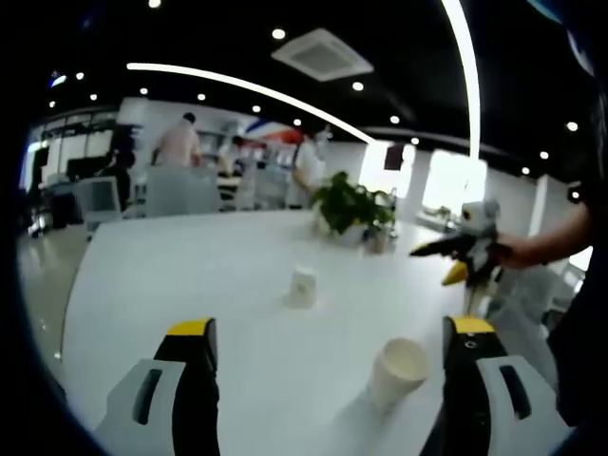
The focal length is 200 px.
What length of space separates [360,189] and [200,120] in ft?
15.96

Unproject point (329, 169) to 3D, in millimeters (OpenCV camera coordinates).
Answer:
(179, -2067, 6345)

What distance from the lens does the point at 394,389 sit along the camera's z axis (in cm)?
17.4

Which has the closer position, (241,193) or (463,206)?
(463,206)

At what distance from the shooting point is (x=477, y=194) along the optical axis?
12.499ft

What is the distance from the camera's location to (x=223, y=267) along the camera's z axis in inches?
20.22

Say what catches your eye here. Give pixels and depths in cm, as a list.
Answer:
- white table (190, 275): 42.8 cm

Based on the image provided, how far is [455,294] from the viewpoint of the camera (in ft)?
1.95

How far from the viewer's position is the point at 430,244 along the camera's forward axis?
0.38 meters

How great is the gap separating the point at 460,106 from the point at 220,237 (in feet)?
13.09

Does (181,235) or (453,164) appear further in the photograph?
(453,164)

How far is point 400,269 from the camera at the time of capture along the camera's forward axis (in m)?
0.75

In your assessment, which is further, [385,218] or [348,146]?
[348,146]

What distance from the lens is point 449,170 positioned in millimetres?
4268

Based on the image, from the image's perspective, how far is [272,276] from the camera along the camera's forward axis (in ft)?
1.74

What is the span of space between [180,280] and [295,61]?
8.796 ft

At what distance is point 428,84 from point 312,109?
8.328 feet

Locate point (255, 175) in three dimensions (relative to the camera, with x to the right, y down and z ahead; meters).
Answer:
(-0.828, -0.701, 2.278)
